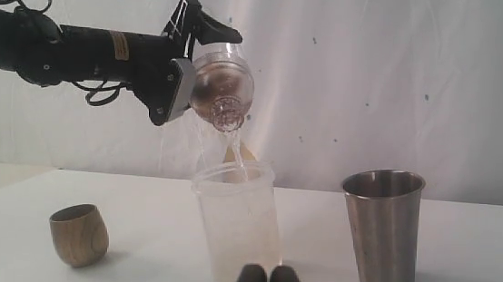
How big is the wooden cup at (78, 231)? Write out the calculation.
Actual size ≈ 9.6 cm
Edge pixels: (70, 206), (89, 264)
Size in pixels = √((89 - 70)² + (264 - 206)²) = 61 px
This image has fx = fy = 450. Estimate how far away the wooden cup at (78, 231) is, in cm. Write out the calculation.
Distance from the camera = focal length · actual size / size in pixels = 450 · 9.6 / 61 = 70.8 cm
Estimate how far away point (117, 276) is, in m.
0.648
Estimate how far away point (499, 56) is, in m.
0.653
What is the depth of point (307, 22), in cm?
78.5
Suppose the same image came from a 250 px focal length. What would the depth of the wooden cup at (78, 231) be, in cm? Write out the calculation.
Distance from the camera = focal length · actual size / size in pixels = 250 · 9.6 / 61 = 39.3 cm
